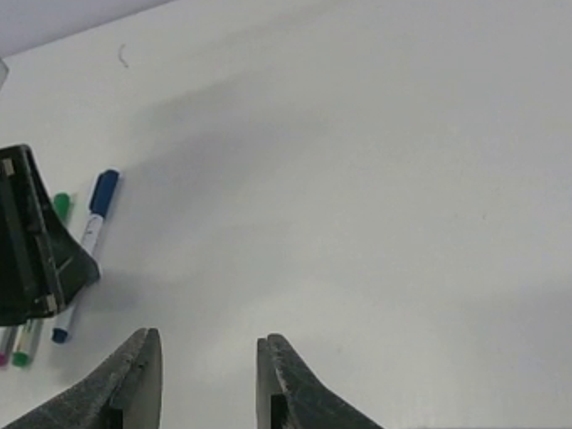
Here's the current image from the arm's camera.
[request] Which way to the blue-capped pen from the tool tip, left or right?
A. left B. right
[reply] A
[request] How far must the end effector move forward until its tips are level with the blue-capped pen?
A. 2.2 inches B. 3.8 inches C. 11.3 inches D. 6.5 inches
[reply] C
